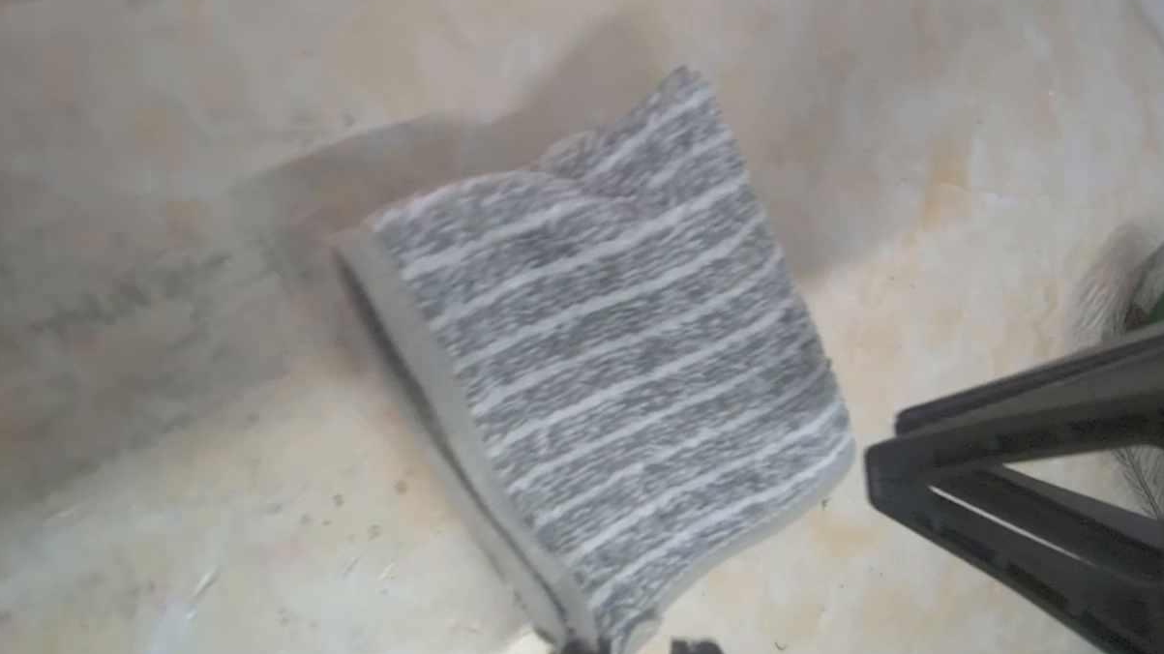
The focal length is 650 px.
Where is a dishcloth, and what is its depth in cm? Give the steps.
Position in the image: (590, 321)
Edge pixels: (522, 171), (709, 567)
Apparent size = sqrt((709 - 522)**2 + (567 - 171)**2) = 438 px
True size ~ 11.2 cm
Distance from the camera = focal length * true size / apparent size = 650 * 11.2 / 438 = 16.6 cm
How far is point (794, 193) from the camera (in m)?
0.251
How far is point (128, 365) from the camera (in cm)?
15.0
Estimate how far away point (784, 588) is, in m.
0.234
